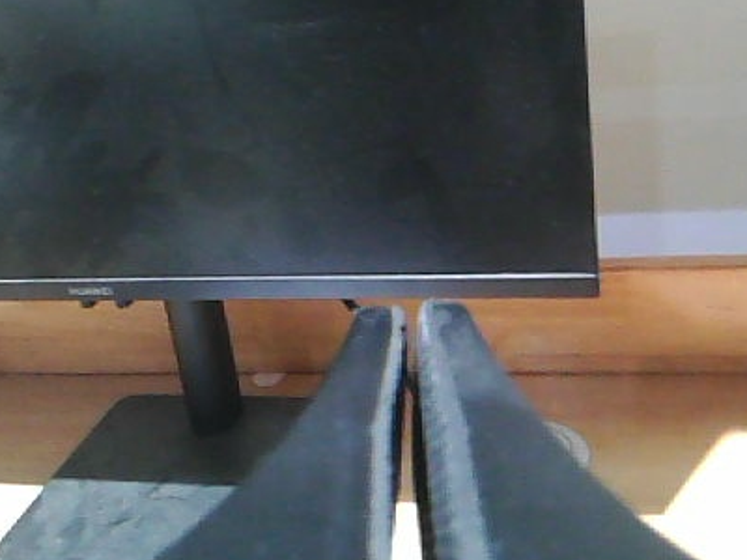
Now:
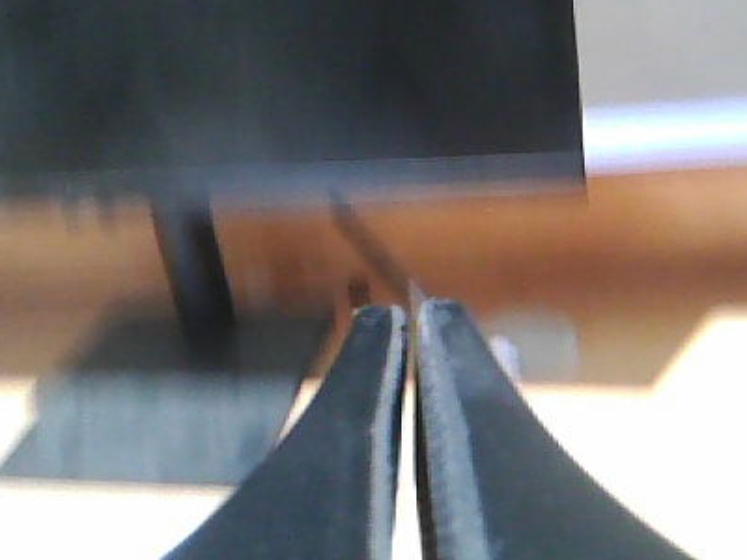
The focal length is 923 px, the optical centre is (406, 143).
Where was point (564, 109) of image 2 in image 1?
[579, 217]
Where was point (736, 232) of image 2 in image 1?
out of view
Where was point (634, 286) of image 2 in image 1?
[647, 391]
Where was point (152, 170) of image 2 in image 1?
[172, 265]
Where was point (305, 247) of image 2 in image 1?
[316, 342]
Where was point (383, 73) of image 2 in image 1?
[404, 176]
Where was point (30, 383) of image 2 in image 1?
[36, 478]
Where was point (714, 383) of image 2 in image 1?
[731, 495]
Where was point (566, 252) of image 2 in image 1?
[579, 354]
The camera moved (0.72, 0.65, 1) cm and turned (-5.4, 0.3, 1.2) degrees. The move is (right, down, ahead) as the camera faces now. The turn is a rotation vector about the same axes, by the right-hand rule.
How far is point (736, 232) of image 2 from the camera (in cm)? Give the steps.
Same point in image 1: out of view, so can't triangulate
Estimated depth ≈ 63.6 cm
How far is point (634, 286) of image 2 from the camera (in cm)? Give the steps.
Same point in image 1: (647, 391)
Lens distortion: small
Corrected for the turn = (647, 391) rotated by (5.4, -0.3, -1.2) degrees = (641, 295)
Disparity in y = 295 - 286 = 9 px, too small to triangulate
Estimated depth ≈ 63.4 cm
